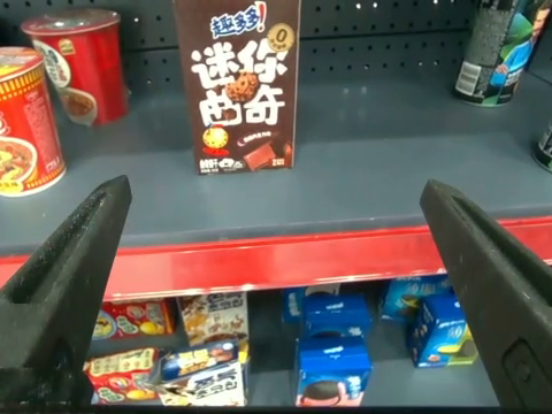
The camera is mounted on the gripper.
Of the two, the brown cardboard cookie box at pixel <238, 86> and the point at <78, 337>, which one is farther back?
The brown cardboard cookie box at pixel <238, 86>, it's more distant.
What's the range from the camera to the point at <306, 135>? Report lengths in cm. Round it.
That's 41 centimeters.
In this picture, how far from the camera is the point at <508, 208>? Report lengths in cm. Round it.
I'd say 32 centimeters.
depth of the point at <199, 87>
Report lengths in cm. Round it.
Close to 29 centimeters.
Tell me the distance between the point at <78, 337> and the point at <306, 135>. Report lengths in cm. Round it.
About 35 centimeters apart.
